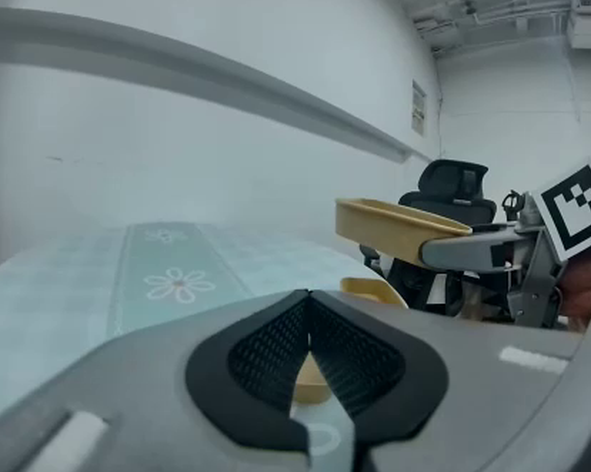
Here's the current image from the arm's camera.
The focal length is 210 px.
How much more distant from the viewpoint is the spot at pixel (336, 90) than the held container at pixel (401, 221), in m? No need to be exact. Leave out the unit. 0.90
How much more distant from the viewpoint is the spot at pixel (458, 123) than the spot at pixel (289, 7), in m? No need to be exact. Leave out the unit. 1.42
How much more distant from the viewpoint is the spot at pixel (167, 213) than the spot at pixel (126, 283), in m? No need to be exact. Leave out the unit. 0.48
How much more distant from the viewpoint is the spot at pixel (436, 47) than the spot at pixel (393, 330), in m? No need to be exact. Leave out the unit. 1.87
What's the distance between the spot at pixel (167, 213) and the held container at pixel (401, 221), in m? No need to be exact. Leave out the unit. 0.97
